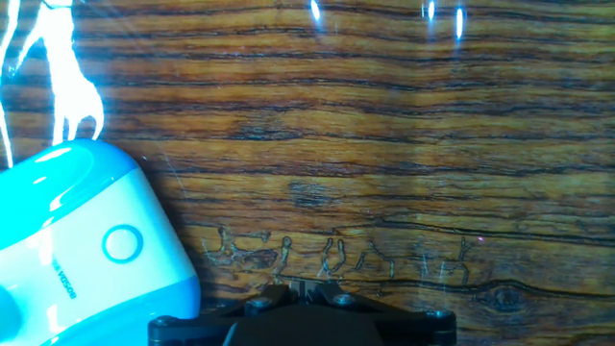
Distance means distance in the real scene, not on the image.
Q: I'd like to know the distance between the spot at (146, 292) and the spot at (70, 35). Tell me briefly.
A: Roughly 7.9 inches.
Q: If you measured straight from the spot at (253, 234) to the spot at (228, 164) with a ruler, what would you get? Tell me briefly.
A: Looks like 2.3 inches.
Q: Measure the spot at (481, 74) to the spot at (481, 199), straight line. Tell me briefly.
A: Approximately 3.8 inches.
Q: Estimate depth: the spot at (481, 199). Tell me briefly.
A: The camera is 13.2 inches from the spot at (481, 199).
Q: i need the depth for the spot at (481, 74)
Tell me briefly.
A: It's 13.1 inches away.
